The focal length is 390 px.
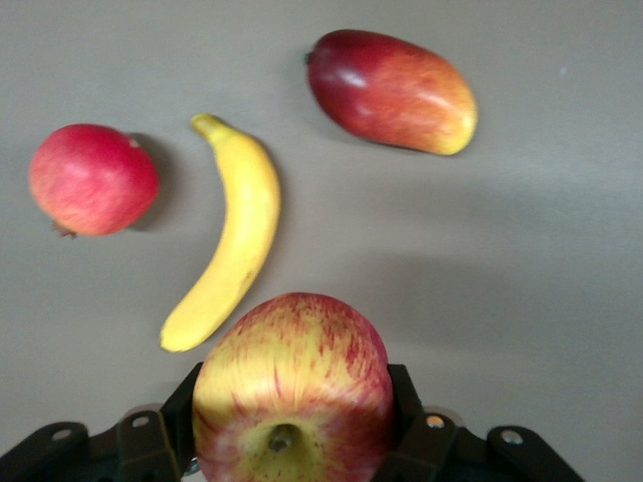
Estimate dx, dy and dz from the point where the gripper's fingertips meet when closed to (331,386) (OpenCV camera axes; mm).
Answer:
(12, -22, -54)

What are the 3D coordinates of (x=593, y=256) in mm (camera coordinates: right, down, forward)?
(213, 9, 307)

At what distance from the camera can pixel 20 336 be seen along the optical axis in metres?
0.347

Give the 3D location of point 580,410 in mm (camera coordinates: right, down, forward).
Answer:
(219, 142, 331)

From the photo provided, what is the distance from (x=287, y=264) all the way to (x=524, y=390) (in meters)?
0.229

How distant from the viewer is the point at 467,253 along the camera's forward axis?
312 millimetres

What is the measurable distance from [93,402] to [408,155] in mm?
355

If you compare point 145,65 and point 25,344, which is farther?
point 25,344

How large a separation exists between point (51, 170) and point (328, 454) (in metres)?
0.248

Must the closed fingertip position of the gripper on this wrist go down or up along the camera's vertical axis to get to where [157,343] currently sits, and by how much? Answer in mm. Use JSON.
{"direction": "down", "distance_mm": 25}

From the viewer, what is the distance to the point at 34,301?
1.116ft

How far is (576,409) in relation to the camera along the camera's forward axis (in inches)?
13.04

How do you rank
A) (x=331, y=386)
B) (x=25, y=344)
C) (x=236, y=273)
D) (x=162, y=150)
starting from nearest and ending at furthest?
(x=331, y=386), (x=236, y=273), (x=162, y=150), (x=25, y=344)

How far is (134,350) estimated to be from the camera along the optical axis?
344 millimetres

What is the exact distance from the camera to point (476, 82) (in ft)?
0.944

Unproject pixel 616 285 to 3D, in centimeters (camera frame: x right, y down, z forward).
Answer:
(23.4, 3.2, 31.0)

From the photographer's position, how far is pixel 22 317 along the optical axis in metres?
0.344

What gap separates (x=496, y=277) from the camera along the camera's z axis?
31.4 centimetres

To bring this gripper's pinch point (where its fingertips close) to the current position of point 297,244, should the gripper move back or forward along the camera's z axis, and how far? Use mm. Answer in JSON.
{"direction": "forward", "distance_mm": 154}

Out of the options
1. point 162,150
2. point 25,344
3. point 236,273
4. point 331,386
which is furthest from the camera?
point 25,344

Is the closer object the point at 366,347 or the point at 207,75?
the point at 366,347

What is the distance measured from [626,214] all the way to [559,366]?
13.3 centimetres

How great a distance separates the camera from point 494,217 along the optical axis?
1.001 feet

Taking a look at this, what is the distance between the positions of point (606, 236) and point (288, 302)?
0.948ft

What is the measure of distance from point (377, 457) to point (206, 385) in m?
0.056

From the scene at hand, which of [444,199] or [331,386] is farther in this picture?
[444,199]

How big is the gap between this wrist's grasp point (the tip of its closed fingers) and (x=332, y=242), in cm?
16.6
